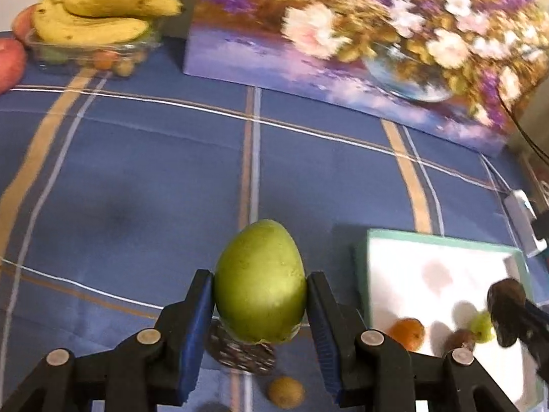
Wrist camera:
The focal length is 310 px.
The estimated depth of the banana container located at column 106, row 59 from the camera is 0.335 meters.
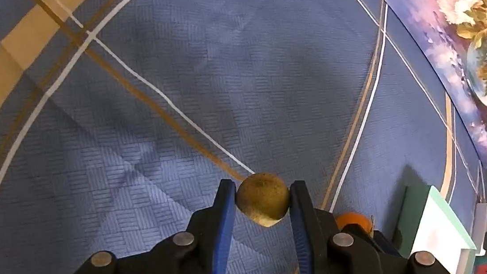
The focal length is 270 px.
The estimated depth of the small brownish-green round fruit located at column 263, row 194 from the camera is 0.104 meters.
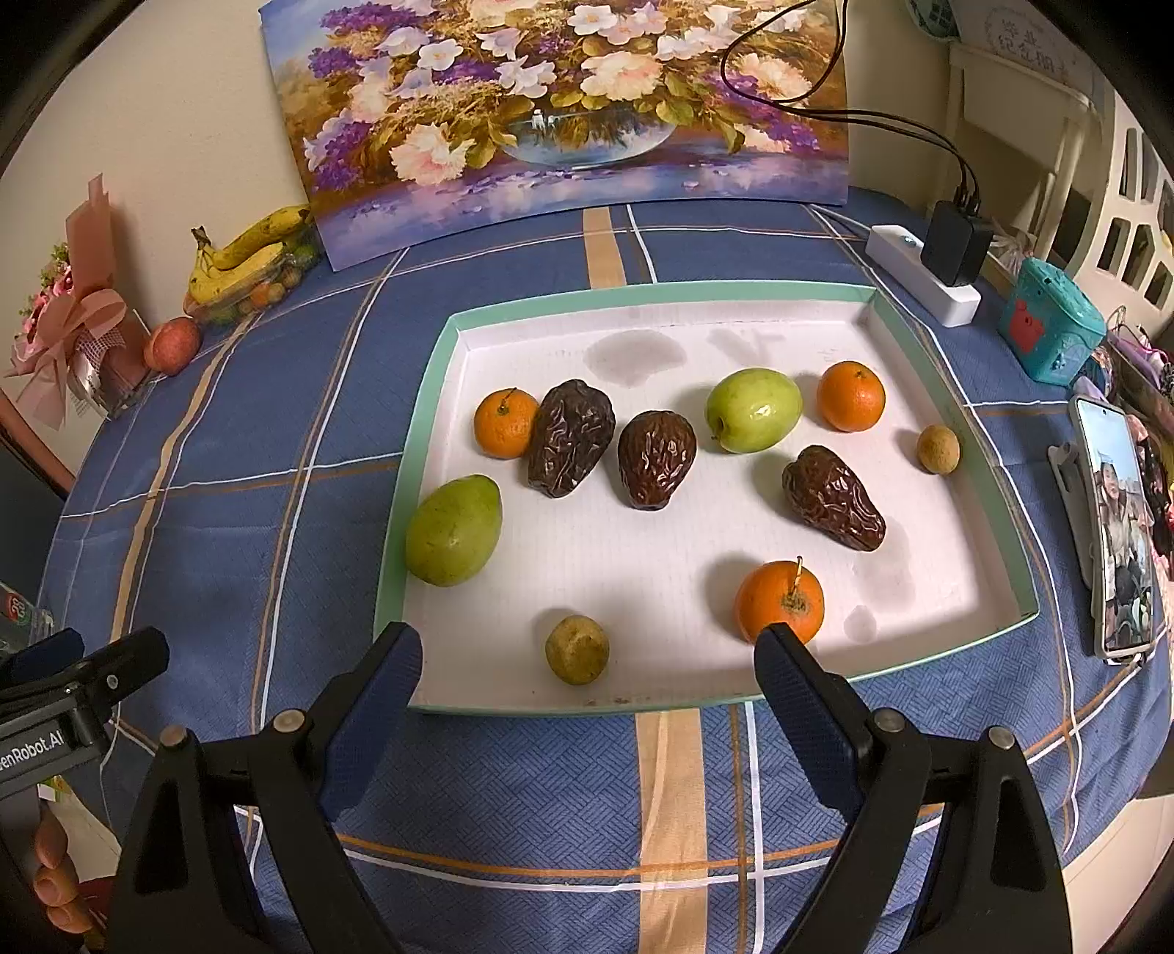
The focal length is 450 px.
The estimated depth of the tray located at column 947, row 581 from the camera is 0.163 meters.
